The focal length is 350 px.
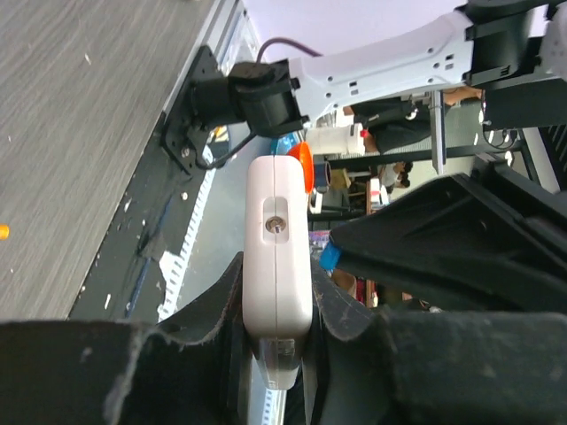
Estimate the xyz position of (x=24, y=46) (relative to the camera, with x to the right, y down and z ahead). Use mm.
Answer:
(-194, -125, 256)

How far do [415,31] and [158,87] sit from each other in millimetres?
296

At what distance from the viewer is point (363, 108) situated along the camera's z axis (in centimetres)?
148.1

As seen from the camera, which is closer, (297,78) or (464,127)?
(297,78)

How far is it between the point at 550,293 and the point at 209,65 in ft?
1.60

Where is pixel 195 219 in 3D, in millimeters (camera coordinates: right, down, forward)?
(-117, 6, 457)

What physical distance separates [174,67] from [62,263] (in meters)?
0.28

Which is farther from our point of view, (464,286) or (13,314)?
(13,314)

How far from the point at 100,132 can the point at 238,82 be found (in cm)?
16.7

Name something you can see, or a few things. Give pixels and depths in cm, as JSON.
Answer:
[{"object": "remote control", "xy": [270, 257], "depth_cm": 8.4}]

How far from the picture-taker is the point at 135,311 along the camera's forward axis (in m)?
0.10

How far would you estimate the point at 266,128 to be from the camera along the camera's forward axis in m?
0.42

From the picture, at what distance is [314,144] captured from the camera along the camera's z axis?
100.8 centimetres

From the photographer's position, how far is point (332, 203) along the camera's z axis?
4128 mm

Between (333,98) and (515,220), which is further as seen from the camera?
(333,98)

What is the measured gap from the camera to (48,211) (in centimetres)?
26.7

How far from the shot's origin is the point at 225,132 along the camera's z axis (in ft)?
1.81

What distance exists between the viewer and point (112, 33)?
1.117ft
